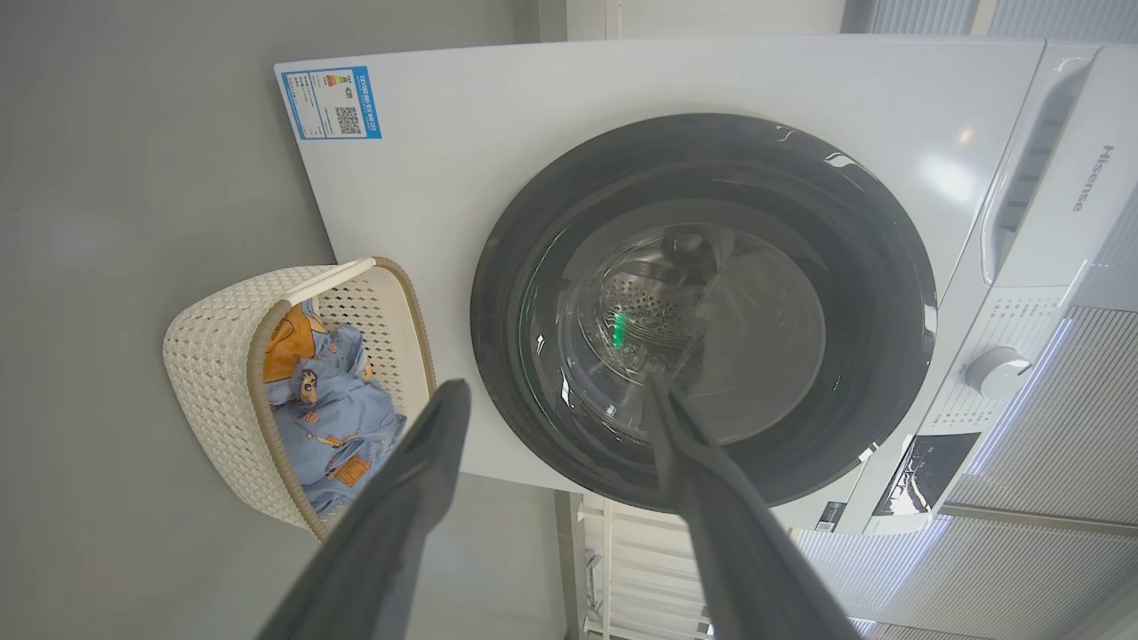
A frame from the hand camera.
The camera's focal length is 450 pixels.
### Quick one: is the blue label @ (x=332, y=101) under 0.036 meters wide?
No.

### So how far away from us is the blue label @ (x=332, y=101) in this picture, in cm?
About 44.1 centimeters.

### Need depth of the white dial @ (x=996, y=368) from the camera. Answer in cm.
About 40.4 centimeters.

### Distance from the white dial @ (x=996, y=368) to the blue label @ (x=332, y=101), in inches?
About 27.3 inches.

